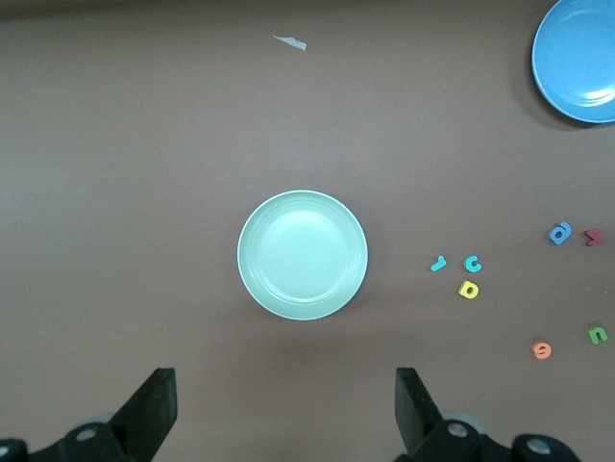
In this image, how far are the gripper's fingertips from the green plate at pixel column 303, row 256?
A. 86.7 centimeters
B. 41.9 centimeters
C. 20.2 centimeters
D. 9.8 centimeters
B

